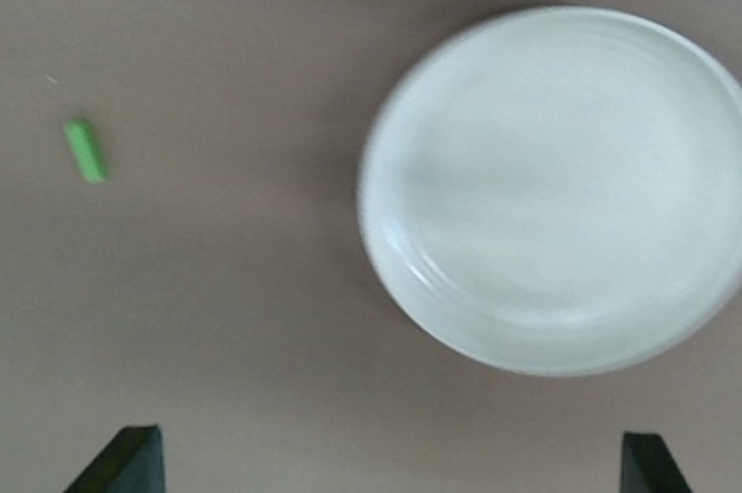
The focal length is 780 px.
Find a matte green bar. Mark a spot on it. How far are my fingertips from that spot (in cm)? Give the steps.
Where the fingertips would meet: at (399, 447), depth: about 16.4 cm
Matte green bar: at (87, 151), depth: about 39.2 cm
Forward = object depth - fingertip depth = 39.2 - 16.4 = 22.8 cm
Right of the fingertips: about -17.3 cm
Down from the fingertips: about -6.7 cm
Total distance = sqrt(forward^2 + right^2 + down^2) = sqrt(22.8^2 + (-17.3)^2 + (-6.7)^2) = 29.4 cm
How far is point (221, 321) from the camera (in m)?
0.436
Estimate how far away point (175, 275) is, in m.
0.425
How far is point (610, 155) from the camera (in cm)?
39.2
